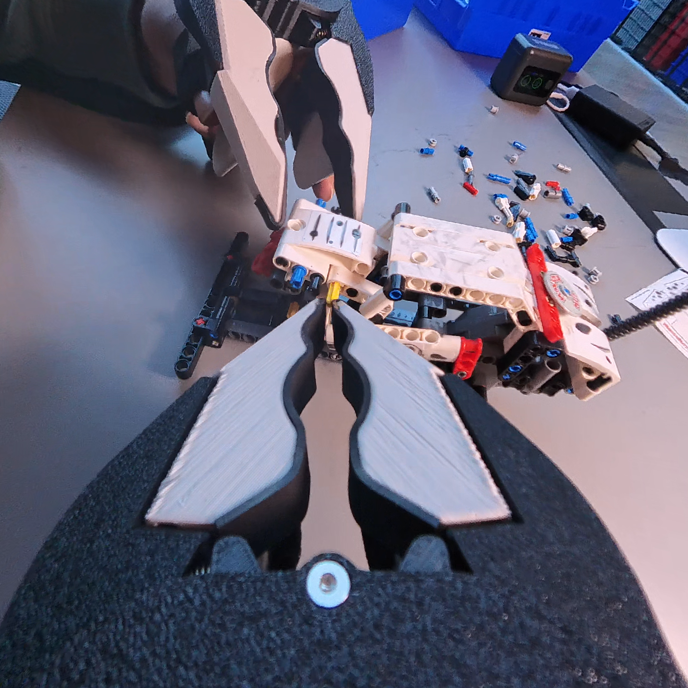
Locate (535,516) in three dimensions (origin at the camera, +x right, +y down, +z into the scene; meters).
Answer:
(0.033, 0.030, 0.066)

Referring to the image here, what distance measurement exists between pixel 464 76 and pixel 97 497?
626 mm

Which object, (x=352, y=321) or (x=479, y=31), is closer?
(x=352, y=321)

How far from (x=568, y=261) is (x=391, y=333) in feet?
0.818

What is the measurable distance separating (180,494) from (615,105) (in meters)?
0.701

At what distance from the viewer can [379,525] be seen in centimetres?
7.3

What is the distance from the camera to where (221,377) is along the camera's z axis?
0.310 ft

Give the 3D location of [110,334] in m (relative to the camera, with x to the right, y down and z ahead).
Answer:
(-0.119, -0.005, 0.187)

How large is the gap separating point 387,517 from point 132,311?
0.182 m

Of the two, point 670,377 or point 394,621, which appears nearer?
point 394,621

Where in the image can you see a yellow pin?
[333,291]

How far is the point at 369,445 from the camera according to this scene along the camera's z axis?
0.078 m

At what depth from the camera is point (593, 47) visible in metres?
0.624

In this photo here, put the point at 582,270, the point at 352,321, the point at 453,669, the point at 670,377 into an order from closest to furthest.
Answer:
1. the point at 453,669
2. the point at 352,321
3. the point at 670,377
4. the point at 582,270

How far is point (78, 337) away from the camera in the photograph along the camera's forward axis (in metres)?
0.182

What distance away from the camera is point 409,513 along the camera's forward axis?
0.066 m

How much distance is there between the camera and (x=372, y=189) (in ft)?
1.036

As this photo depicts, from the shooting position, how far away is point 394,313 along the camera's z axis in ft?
0.577
